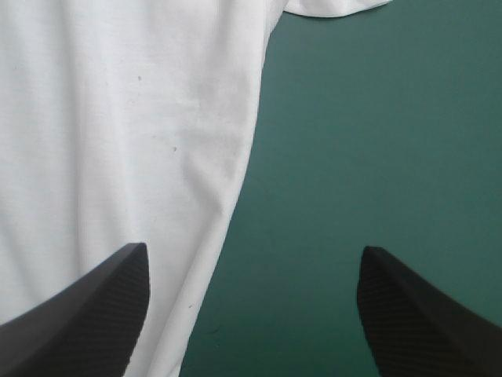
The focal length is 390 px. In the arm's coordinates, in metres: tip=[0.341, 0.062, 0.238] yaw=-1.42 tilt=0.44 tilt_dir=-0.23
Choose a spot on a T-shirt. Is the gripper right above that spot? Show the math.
T-shirt: pixel (129, 97)
Going straight down, the gripper lands at: (213, 223)
Error right in the image ≈ -0.060 m
Error up in the image ≈ 0.087 m
Image right, in the arm's axes = (cos(yaw), sin(yaw)) = (cos(-1.42), sin(-1.42)) = (0.150, -0.989)
Image up, in the arm's axes = (-sin(yaw), cos(yaw)) = (0.989, 0.150)
Move = error right × image right + error up × image up = -0.060 × (0.150, -0.989) + 0.087 × (0.989, 0.150) = (0.077, 0.072) m
Target = tip + move = (0.341, 0.062) + (0.077, 0.072) = (0.418, 0.134) m
Distance to move = √(0.077² + 0.072²) = 0.105 m
Lined up (within 0.02 m)? 0.105 ≥ 0.02, so no
